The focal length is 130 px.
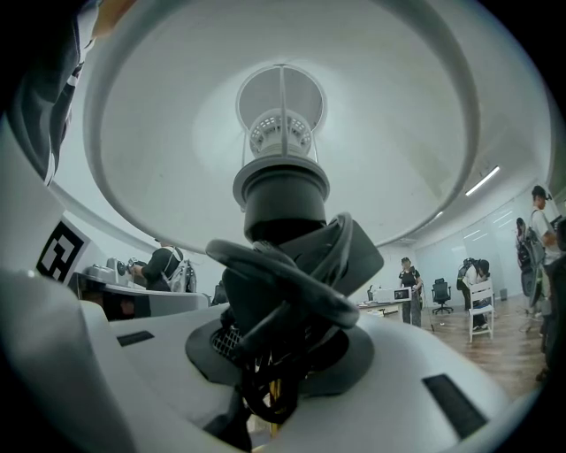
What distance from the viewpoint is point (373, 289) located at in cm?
351.1

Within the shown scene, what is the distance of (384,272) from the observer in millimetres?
3996

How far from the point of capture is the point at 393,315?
3.025 meters

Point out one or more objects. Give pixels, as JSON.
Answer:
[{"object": "table lamp", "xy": [281, 199]}, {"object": "white shade", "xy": [159, 149]}, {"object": "black cord", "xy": [291, 274]}]
